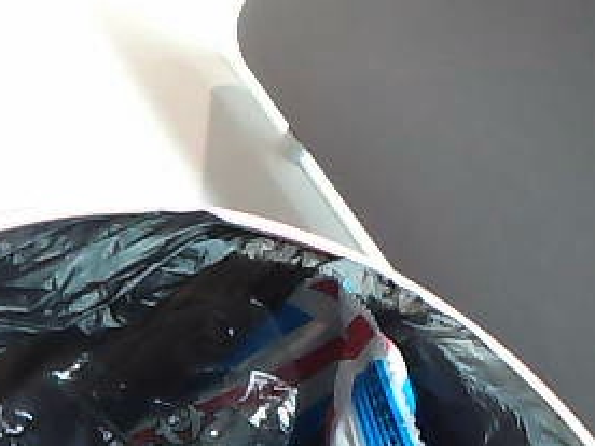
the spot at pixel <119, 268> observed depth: 9.5 inches.
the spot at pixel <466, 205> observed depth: 24.2 inches.
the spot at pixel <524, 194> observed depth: 22.9 inches.
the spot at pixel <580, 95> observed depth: 21.3 inches.
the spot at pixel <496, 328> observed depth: 24.2 inches.
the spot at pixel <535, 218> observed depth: 22.8 inches.
